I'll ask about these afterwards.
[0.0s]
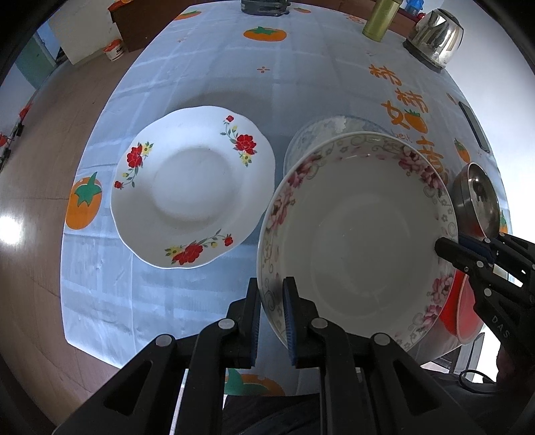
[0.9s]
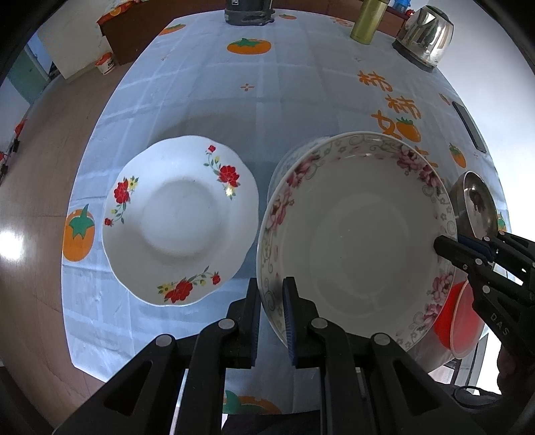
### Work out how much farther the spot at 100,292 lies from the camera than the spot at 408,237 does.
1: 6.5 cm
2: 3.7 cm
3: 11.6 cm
2

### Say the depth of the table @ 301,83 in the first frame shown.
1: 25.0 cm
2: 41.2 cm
1

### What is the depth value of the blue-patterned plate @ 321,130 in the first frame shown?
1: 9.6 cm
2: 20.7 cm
2

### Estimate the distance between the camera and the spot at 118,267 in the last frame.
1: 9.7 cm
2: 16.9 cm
2

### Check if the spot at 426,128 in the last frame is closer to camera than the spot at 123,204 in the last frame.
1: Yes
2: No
2

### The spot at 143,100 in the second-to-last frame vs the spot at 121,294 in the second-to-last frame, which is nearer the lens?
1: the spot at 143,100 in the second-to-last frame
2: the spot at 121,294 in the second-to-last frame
2

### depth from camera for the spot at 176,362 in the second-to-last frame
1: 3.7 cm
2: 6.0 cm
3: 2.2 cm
2

